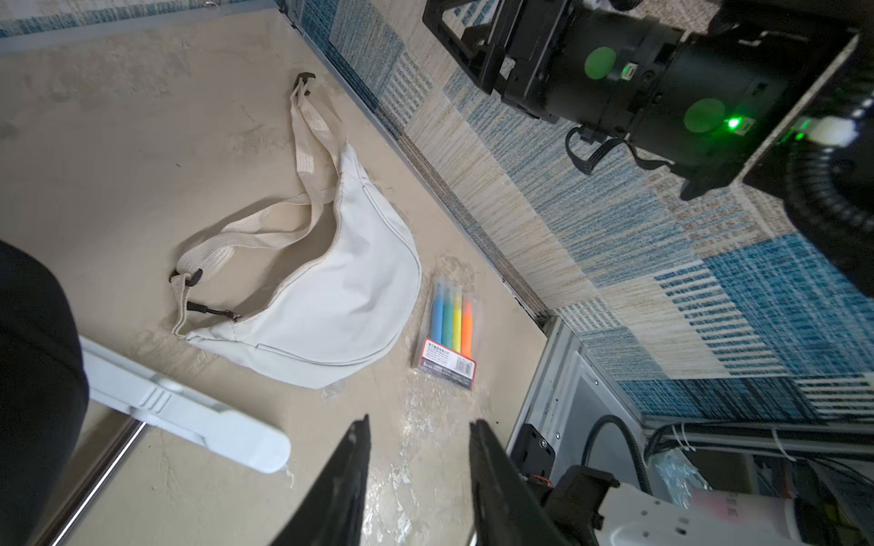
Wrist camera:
Question: What distance along the pointing axis separates the jaws from the strap near (201, 262)? A rough figure will do. Tell me briefly.
Answer: The strap near (201, 262): 23 centimeters.

Question: Is the strap near (201, 262) to your left, gripper-wise? Answer yes or no.
Answer: yes

